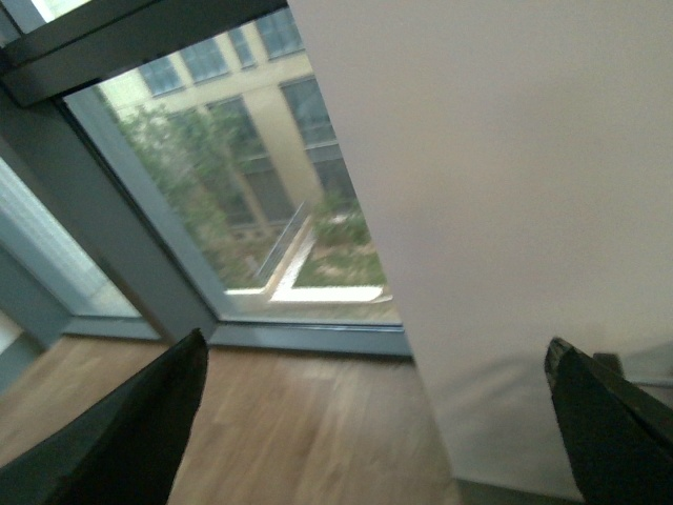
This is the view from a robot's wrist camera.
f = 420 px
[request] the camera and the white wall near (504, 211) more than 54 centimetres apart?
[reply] no
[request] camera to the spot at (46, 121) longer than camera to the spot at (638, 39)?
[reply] yes
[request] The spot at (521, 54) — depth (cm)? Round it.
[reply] 29 centimetres
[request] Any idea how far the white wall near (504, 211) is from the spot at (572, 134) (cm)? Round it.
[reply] 8 centimetres
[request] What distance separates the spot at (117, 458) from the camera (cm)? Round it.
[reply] 7 centimetres
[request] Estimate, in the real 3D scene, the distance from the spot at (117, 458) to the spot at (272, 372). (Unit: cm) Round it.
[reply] 122 centimetres
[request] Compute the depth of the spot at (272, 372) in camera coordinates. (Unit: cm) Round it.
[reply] 124 centimetres
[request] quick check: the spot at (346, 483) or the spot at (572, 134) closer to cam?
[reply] the spot at (572, 134)
